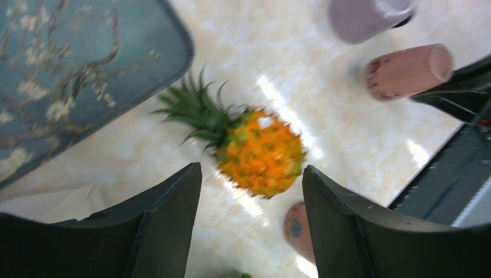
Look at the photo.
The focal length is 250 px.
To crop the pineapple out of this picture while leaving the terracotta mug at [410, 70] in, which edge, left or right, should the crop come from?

left

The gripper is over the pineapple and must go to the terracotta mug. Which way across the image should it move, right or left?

right

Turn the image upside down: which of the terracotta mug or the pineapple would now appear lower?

the terracotta mug

